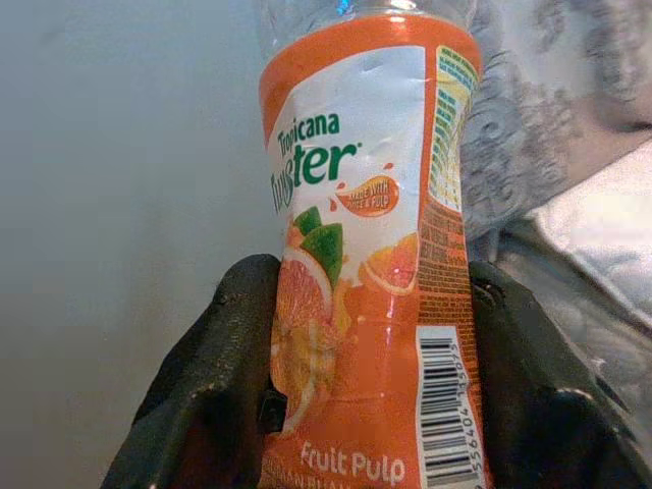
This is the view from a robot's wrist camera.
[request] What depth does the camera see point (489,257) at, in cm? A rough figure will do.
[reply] Roughly 58 cm from the viewpoint.
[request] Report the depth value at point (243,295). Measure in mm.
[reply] It's about 79 mm away.
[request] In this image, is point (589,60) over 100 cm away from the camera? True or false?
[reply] False.
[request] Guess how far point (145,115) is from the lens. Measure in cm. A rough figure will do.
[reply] Approximately 47 cm.
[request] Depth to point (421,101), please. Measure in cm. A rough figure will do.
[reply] 8 cm from the camera.
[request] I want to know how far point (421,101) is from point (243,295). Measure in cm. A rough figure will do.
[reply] I get 5 cm.
